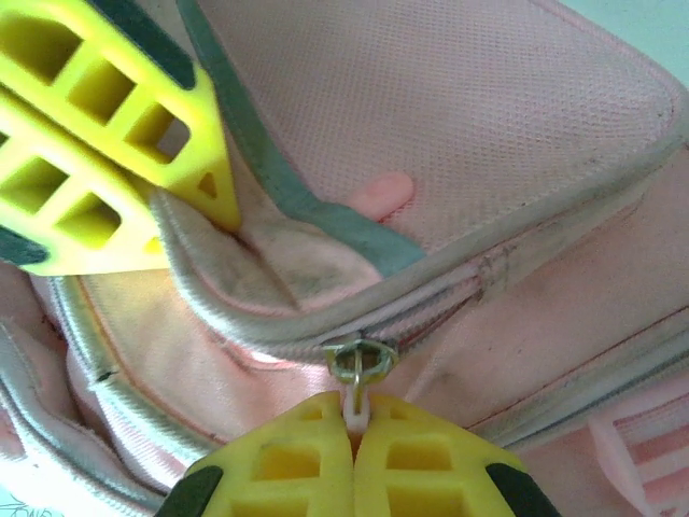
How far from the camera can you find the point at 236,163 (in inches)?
4.58

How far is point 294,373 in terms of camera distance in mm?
100

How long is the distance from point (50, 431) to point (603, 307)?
0.490ft

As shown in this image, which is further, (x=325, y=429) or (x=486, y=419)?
(x=486, y=419)

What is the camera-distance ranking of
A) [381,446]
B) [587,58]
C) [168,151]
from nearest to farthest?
[381,446] → [168,151] → [587,58]

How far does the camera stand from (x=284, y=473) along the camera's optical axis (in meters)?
0.072

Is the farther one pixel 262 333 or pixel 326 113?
pixel 326 113

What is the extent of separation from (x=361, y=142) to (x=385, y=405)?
2.70 inches

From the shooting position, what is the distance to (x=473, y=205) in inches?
3.76

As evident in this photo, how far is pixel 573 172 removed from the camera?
0.095 meters

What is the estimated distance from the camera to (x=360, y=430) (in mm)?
74

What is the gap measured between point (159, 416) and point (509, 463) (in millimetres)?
77

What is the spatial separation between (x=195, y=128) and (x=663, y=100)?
114mm

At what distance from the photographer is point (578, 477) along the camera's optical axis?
105 millimetres

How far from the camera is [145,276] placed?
4.22 inches

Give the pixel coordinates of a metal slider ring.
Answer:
(361,360)

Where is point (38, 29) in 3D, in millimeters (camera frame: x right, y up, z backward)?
(-53, 39, -71)

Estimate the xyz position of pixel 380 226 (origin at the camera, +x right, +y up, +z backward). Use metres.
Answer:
(0.008, 0.007, -0.097)
